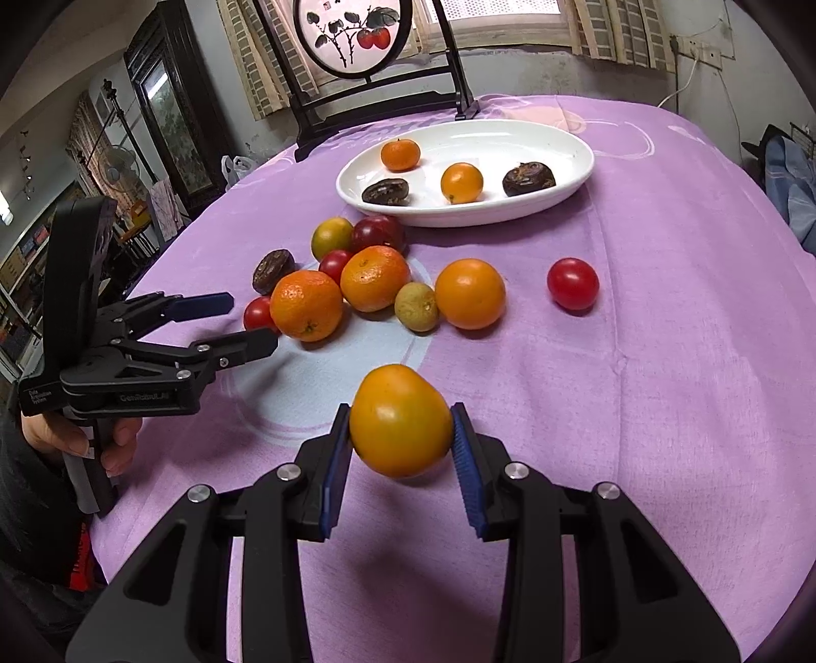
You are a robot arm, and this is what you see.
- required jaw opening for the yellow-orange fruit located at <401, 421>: 3.9 cm
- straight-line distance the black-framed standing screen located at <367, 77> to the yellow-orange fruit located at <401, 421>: 60.6 cm
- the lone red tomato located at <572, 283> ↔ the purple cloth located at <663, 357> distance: 6.4 cm
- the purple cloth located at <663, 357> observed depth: 11.8 cm
